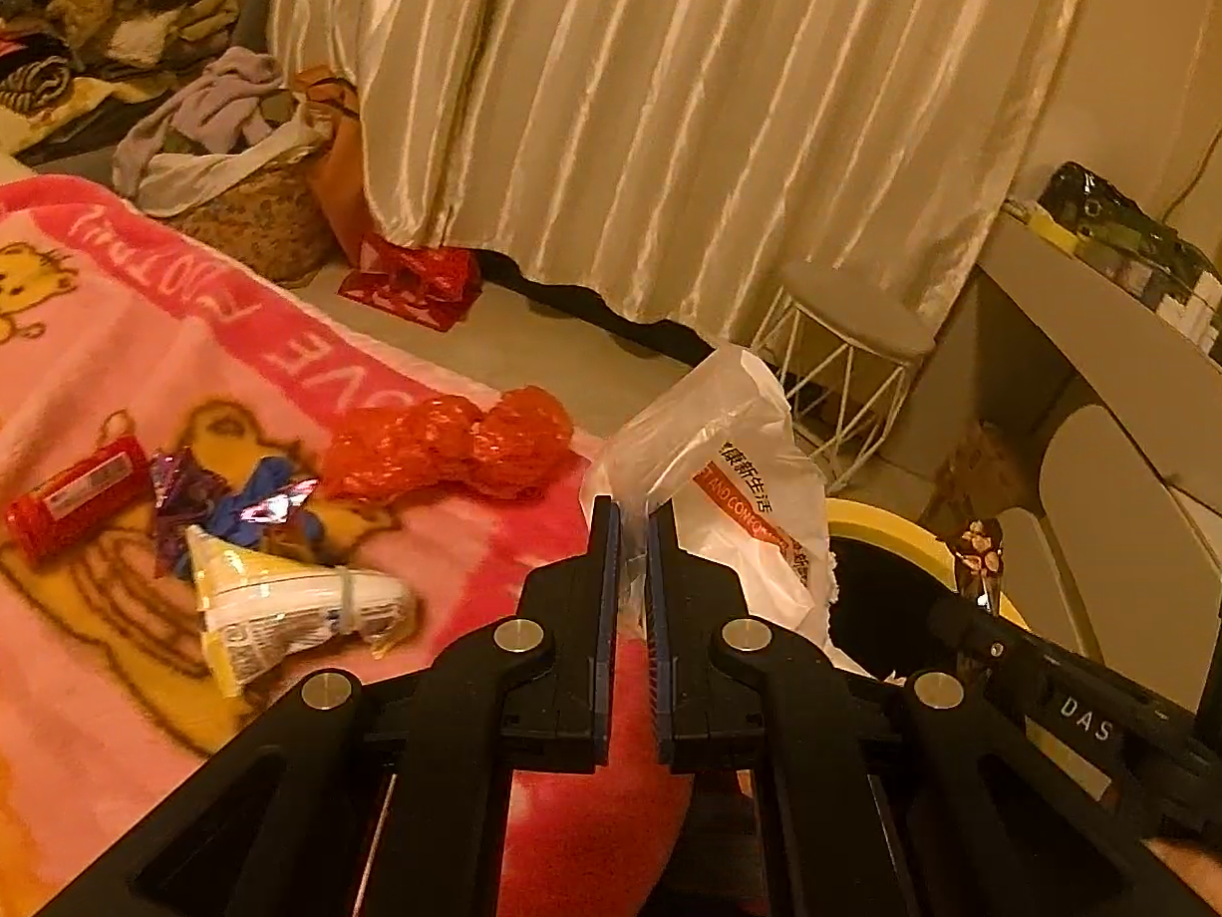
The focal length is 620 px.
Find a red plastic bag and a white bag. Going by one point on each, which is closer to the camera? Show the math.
Red plastic bag: pixel (384, 454), depth ~ 32.8 cm
White bag: pixel (716, 445), depth ~ 13.1 cm
Comparison: 13.1 < 32.8
Closer to the camera: white bag
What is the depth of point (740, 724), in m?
0.067
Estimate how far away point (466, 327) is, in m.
1.503
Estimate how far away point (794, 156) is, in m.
1.290
